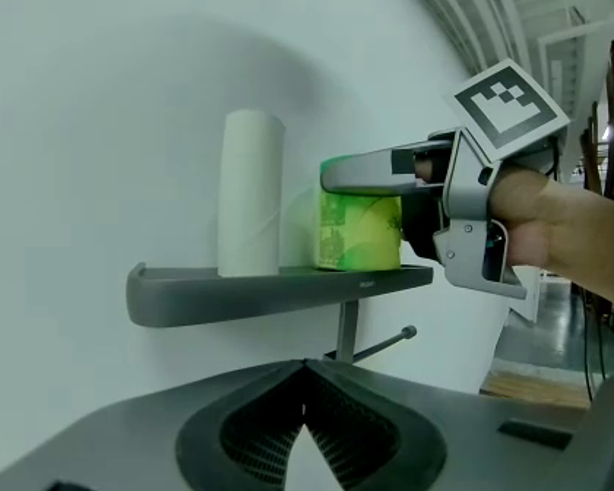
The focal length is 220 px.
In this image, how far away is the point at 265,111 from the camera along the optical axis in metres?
0.212

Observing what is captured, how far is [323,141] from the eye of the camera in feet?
0.858

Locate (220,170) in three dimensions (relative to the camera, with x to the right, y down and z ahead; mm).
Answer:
(-78, -68, 185)

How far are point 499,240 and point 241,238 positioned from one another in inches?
6.99

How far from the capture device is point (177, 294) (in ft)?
0.270

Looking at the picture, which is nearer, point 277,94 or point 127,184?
point 127,184

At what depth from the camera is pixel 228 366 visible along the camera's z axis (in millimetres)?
186

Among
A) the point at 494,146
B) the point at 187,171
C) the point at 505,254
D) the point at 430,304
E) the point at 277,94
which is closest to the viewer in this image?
the point at 494,146

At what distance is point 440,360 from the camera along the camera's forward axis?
1.631ft

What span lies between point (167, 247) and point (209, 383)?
125 millimetres

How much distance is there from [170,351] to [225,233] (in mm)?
122

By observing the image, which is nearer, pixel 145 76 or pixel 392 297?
pixel 145 76

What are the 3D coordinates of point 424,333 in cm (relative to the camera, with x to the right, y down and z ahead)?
(25.6, 19.2, 42.8)

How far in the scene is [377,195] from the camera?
0.579 ft

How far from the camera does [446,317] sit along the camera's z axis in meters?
0.506

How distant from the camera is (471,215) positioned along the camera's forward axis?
128 millimetres

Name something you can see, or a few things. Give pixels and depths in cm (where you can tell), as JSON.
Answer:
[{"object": "roll", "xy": [360, 233], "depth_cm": 18.4}, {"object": "bare holder bar", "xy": [382, 345]}, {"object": "tube", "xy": [250, 195], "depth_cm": 12.1}]

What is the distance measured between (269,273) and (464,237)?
13.6cm
